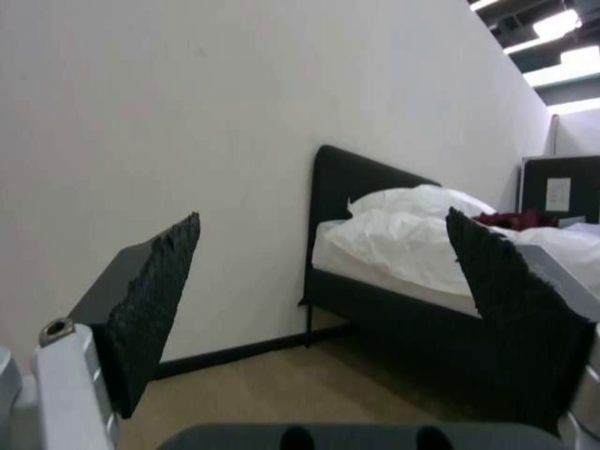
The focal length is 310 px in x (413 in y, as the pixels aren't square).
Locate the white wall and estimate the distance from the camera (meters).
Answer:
(187, 125), 1.192 meters

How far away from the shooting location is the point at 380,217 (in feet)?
4.516

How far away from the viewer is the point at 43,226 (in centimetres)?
92.7

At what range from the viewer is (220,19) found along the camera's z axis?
1.250 meters

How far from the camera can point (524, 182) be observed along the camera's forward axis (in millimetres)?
3506

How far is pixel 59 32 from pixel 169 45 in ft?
1.068

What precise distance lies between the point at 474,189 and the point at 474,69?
32.08 inches

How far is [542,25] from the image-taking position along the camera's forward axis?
505.7 centimetres

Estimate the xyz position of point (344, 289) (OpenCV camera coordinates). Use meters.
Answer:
(0.201, 0.229, 1.431)

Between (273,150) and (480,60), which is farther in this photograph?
(480,60)

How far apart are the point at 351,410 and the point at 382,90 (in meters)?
1.438

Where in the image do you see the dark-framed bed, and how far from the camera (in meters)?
(400, 250), 1.205 meters

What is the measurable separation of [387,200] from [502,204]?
2509 mm

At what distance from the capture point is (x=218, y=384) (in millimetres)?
1187

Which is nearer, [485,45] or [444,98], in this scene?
[444,98]

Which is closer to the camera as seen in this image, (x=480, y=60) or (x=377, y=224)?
(x=377, y=224)

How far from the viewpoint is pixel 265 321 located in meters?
1.489

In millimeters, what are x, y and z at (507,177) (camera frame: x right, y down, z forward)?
(2309, -385, 3410)

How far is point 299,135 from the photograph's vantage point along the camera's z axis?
1.545m
